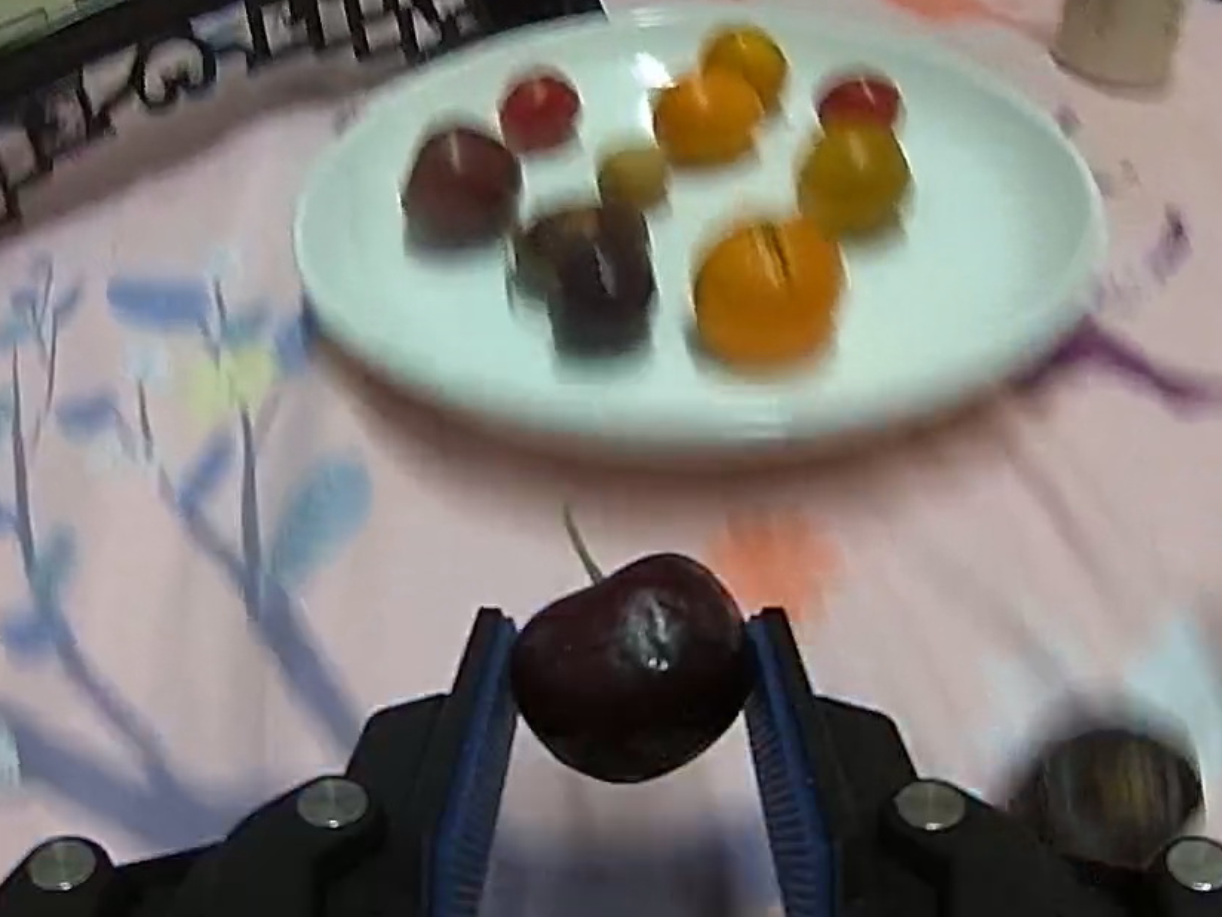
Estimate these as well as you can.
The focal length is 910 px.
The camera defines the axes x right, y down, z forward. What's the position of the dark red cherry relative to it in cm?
0.0, 3.5, 10.6
